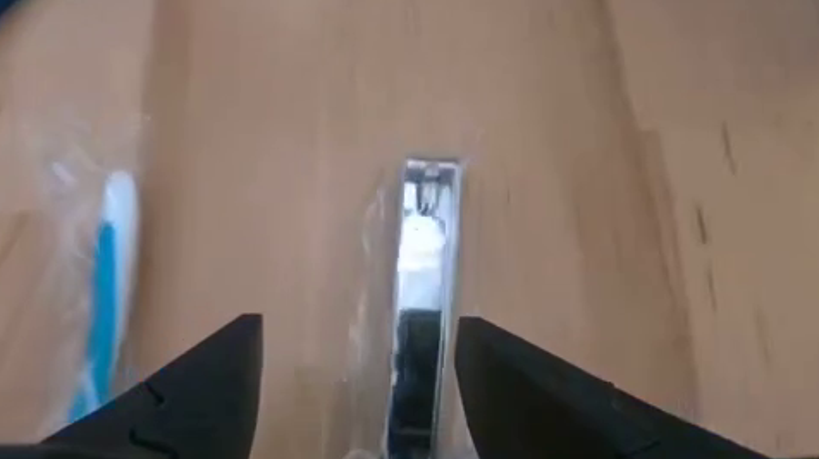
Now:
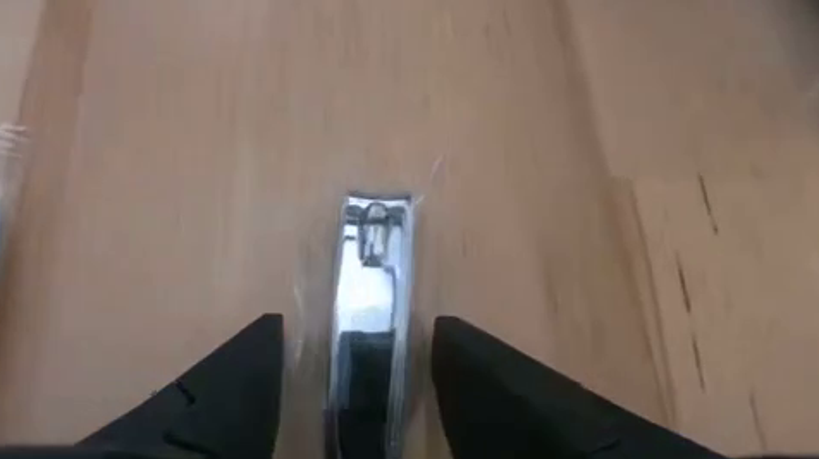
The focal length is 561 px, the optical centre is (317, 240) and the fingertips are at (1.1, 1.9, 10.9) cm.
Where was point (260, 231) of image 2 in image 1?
[336, 190]
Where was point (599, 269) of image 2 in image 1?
[625, 212]
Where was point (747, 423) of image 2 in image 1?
[754, 344]
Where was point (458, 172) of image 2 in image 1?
[501, 134]
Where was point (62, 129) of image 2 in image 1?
[176, 114]
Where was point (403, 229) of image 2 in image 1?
[452, 187]
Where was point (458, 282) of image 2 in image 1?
[501, 226]
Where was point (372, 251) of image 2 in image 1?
[427, 204]
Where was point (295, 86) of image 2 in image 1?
[361, 67]
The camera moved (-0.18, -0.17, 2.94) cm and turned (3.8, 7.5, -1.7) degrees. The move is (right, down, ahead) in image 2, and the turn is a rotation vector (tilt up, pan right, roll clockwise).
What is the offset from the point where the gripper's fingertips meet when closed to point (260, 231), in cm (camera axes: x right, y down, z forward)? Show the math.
In image 1: (336, 190)
Lens distortion: small
With the camera's turn undone = (336, 190) rotated by (-3.8, -7.5, 1.7) degrees = (263, 227)
Shift in y = 227 - 231 = -4 px, too small to triangulate
Estimated depth ≈ 12.1 cm
Right of the camera = (x - centre x) · depth / focal length = (260 - 317) · 12.1 / 561 = -1.2 cm
Down from the camera = (y - centre y) · depth / focal length = (231 - 240) · 12.1 / 561 = -0.2 cm
From the fingertips = (right, down, depth) - fingertips = (-1.2, -0.2, 12.1) - (1.1, 1.9, 10.9) = (-2.3, -2.1, 1.2) cm
Between the fingers? no
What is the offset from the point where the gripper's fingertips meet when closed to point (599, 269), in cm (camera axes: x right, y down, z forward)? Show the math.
In image 1: (625, 212)
Lens distortion: small
With the camera's turn undone = (625, 212) rotated by (-3.8, -7.5, 1.7) degrees = (535, 257)
Shift in x = 535 - 599 = -64 px
Pixels from centre = 535 - 317 = 218 px
Depth = (focal length · move right - pixels from centre · move ahead) / shift = (561 · (-0.18) - 218 · 2.94) / (-64) = (-100.98 - 640.92) / (-64) = -741.9 / (-64) = 11.6 cm
Right of the camera = (x - centre x) · depth / focal length = (599 - 317) · 11.6 / 561 = 5.8 cm
Down from the camera = (y - centre y) · depth / focal length = (269 - 240) · 11.6 / 561 = 0.6 cm
From the fingertips = (right, down, depth) - fingertips = (5.8, 0.6, 11.6) - (1.1, 1.9, 10.9) = (4.7, -1.3, 0.7) cm
Between the fingers? maybe
